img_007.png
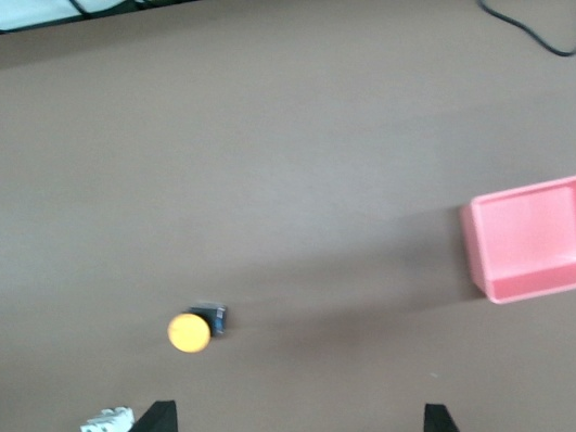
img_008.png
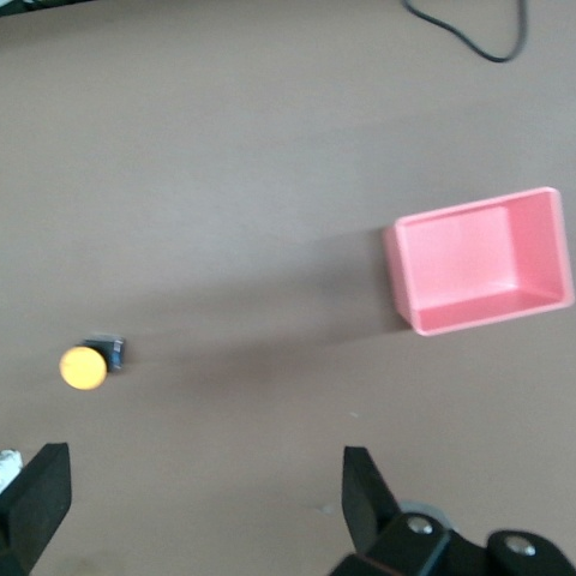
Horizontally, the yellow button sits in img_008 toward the left.
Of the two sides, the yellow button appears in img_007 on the left.
